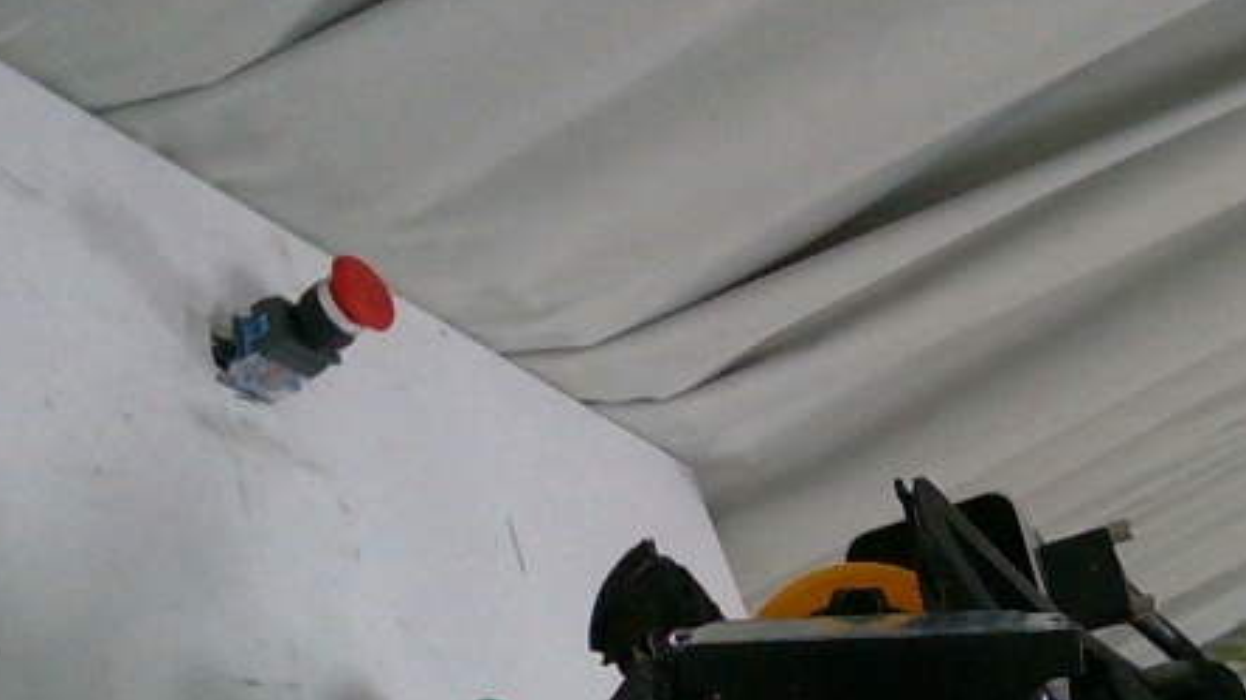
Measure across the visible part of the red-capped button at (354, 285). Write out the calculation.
Real size ≈ 3.7 cm
Edges: (335, 259), (385, 327)
Size in the image = √((385 - 335)² + (327 - 259)²) = 84 px
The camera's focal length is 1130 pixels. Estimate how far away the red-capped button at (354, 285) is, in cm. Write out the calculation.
Distance from the camera = focal length · real size / size in the image = 1130 · 3.7 / 84 = 49.8 cm
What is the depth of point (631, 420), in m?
0.919
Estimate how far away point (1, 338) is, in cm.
40.1
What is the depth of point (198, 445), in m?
0.469
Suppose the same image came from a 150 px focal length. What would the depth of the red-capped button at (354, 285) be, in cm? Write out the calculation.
Distance from the camera = focal length · real size / size in the image = 150 · 3.7 / 84 = 6.6 cm
